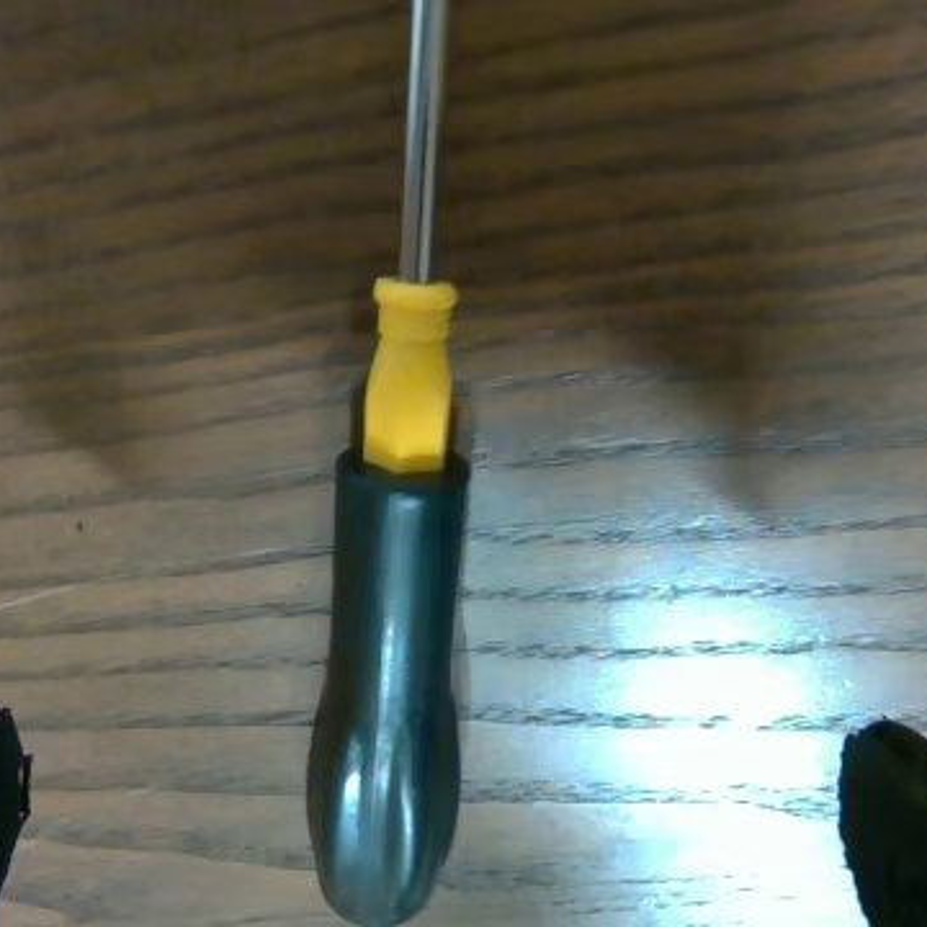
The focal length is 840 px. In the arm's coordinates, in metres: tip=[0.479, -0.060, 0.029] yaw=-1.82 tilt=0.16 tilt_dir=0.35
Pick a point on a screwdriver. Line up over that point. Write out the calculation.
Screwdriver: at (382, 789)
Going straight down, the gripper lands at: (444, 656)
Error right in the picture ≈ -0.009 m
Error up in the picture ≈ -0.021 m
Picture right, in the arm's axes = (cos(yaw), sin(yaw)) = (cos(-1.82), sin(-1.82)) = (-0.247, -0.969)
Picture up, in the arm's axes = (-sin(yaw), cos(yaw)) = (0.969, -0.247)
Move = error right * picture right + error up * picture up = -0.009 * (-0.247, -0.969) + (-0.021) * (0.969, -0.247) = (-0.018, 0.014) m
Goal = tip + move = (0.479, -0.060) + (-0.018, 0.014) = (0.461, -0.046) m
Length of the move = sqrt((-0.018)^2 + 0.014^2) = 0.023 m
Lined up before the move (within 0.02 m)? 0.023 >= 0.02, so no
